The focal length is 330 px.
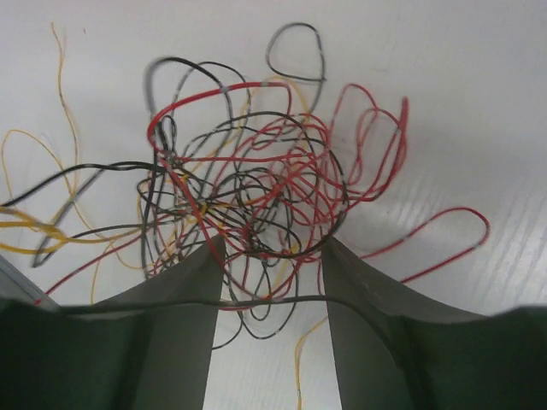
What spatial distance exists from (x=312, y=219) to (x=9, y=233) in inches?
14.45

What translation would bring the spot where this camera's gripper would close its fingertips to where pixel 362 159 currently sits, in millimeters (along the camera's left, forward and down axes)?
(-53, 56, -45)

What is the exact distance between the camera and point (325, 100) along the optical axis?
0.718ft

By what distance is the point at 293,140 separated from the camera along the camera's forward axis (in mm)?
227

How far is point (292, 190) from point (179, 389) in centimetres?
15.6

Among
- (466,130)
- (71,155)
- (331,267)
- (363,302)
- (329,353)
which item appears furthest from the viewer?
(71,155)

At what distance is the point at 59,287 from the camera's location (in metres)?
0.336

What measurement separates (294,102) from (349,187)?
7.0 centimetres

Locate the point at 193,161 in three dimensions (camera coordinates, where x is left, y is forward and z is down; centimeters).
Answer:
(6.6, 26.4, -3.4)

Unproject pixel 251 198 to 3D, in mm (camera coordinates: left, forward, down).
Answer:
(18, 233, -4)

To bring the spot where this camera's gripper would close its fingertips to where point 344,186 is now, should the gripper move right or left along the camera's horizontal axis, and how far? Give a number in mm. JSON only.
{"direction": "right", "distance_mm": 43}

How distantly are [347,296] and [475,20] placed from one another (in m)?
0.175

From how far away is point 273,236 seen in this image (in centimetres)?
22.6

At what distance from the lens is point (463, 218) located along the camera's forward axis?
17.9 centimetres

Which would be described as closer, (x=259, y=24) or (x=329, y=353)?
(x=329, y=353)

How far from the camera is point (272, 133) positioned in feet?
0.769

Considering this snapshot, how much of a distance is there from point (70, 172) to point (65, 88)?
89 mm

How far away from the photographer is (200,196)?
0.835 ft

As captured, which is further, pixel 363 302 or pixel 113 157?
pixel 113 157

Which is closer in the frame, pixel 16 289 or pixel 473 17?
pixel 473 17

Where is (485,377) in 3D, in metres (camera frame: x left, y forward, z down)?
(-0.025, 0.040, 0.021)

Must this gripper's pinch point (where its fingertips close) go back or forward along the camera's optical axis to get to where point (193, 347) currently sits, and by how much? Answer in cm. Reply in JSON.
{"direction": "back", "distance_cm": 5.4}

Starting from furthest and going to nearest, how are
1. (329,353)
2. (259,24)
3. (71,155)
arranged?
(71,155) > (259,24) > (329,353)

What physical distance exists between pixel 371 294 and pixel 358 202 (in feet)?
0.408

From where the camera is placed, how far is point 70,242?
1.080ft

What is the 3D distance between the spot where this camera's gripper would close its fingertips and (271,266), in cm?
8.2

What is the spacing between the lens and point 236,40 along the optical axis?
25.3 centimetres
